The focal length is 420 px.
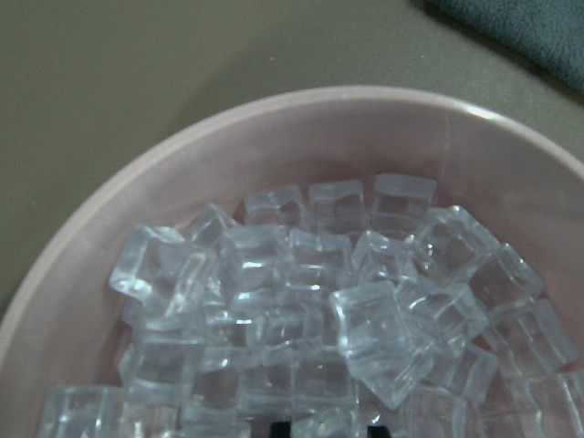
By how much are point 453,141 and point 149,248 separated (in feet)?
0.334

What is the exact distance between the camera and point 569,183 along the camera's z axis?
0.394ft

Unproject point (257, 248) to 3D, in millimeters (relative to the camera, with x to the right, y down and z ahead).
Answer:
(-13, 12, 157)

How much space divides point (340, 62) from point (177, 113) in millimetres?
84

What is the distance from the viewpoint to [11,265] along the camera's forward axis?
0.195m

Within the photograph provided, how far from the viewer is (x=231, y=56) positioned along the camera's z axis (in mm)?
205

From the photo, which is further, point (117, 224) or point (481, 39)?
point (481, 39)

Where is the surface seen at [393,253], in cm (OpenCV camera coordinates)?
(3.9, 1.4, 16.5)

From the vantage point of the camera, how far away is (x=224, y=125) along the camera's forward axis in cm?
10.7

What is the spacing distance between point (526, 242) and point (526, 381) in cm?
5.6

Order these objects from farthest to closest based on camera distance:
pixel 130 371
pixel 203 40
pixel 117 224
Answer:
pixel 203 40 → pixel 130 371 → pixel 117 224

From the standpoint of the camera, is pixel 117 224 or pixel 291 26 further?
pixel 291 26

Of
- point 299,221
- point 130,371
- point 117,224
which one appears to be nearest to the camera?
point 117,224

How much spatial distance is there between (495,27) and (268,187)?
0.143 metres

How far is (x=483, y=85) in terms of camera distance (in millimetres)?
216

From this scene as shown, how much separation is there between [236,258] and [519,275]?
0.105 meters

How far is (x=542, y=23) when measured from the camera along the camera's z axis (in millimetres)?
207

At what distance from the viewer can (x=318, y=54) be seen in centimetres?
20.8

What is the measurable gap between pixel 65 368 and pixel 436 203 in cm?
13.9

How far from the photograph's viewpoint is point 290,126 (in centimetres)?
11.9

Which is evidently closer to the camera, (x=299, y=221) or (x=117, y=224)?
(x=117, y=224)

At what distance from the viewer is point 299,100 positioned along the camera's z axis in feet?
0.356

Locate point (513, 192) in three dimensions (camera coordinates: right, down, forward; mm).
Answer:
(72, -8, 138)
